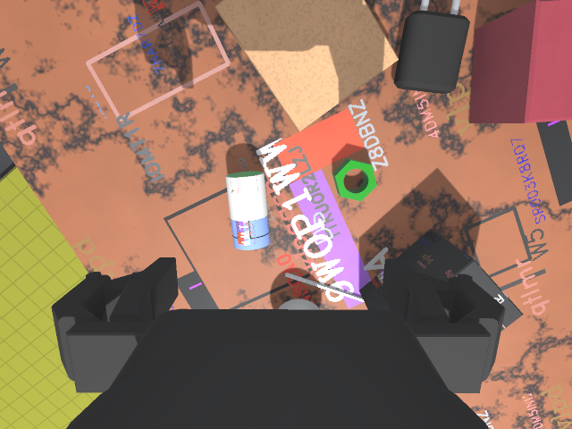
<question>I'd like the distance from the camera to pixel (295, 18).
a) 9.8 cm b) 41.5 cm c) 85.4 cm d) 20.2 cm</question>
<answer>d)</answer>
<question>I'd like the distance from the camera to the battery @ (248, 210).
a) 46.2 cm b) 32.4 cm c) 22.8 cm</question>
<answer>c)</answer>
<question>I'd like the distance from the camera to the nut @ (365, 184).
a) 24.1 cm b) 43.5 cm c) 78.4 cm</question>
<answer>a)</answer>
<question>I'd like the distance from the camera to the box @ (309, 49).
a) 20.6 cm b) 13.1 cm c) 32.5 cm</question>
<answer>a)</answer>
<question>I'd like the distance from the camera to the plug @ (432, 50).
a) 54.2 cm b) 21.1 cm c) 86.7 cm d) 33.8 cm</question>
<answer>b)</answer>
